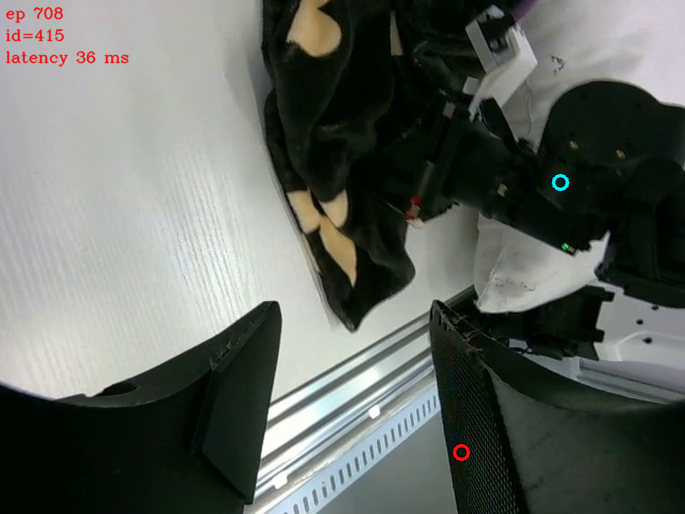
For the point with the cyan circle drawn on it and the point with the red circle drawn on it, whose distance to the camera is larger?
point with the cyan circle drawn on it
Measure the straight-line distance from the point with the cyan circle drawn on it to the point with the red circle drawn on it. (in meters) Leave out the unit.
0.218
